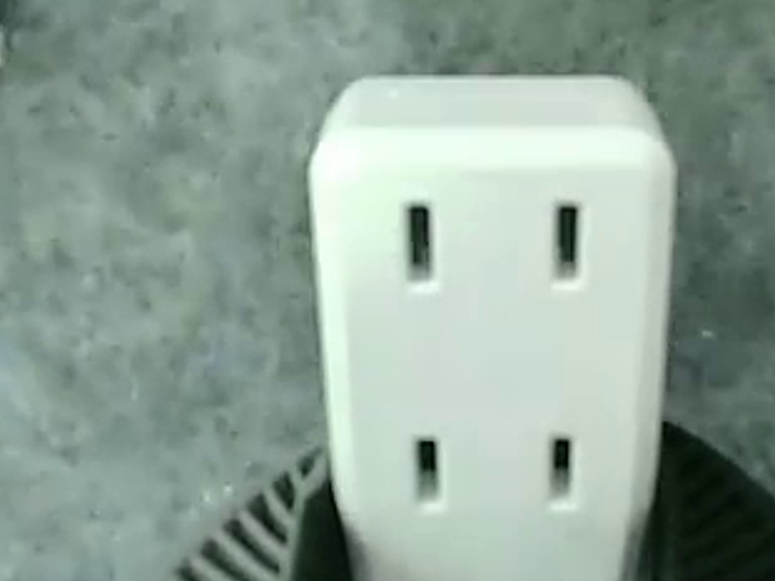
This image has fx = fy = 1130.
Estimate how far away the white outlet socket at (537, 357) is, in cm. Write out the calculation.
True size: about 3.1 cm
Edge pixels: (322, 357), (664, 357)
Apparent size = 664 - 322 = 342 px
Distance from the camera = focal length * true size / apparent size = 1130 * 3.1 / 342 = 10.2 cm
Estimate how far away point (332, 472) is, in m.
0.109
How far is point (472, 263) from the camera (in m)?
0.096
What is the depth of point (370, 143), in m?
0.093
